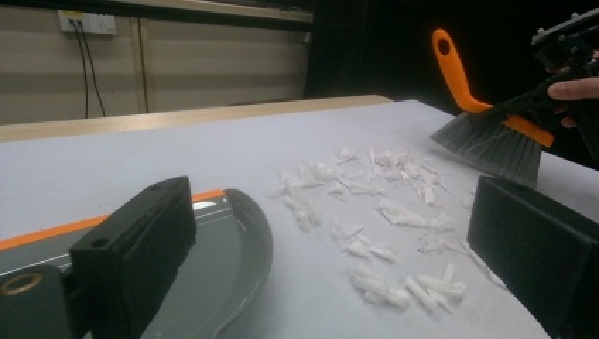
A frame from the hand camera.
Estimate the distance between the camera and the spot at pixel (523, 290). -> roughly 2.9 inches
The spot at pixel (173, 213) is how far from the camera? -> roughly 3.1 inches
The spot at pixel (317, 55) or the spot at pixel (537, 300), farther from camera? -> the spot at pixel (317, 55)
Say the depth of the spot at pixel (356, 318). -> roughly 7.8 inches
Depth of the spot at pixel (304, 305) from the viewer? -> roughly 7.9 inches
